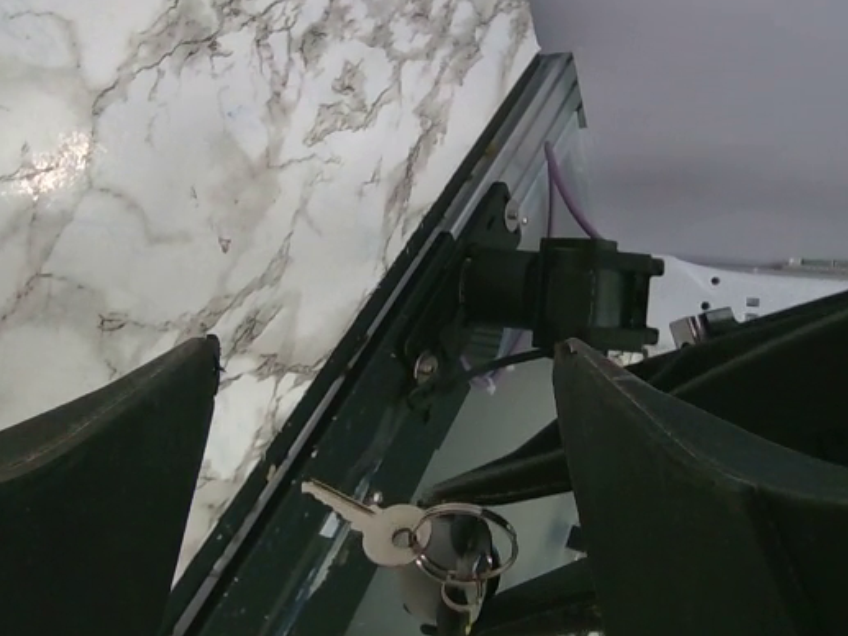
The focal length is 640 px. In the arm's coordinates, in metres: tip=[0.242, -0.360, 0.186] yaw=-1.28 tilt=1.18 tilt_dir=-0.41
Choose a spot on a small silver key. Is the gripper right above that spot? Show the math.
Small silver key: pixel (391, 531)
Spot straight below the gripper: (15, 299)
Gap right in the picture ≈ -0.002 m
Gap up in the picture ≈ -0.042 m
Picture right, in the arm's axes = (cos(yaw), sin(yaw)) = (cos(-1.28), sin(-1.28)) = (0.287, -0.958)
Picture up, in the arm's axes = (-sin(yaw), cos(yaw)) = (0.958, 0.287)
Move = gap right · picture right + gap up · picture up = -0.002 · (0.287, -0.958) + (-0.042) · (0.958, 0.287) = (-0.041, -0.010) m
New position = tip + move = (0.242, -0.360) + (-0.041, -0.010) = (0.201, -0.370) m
Distance to move = √((-0.041)² + (-0.010)²) = 0.042 m
Lined up (within 0.02 m)? 0.042 ≥ 0.02, so no
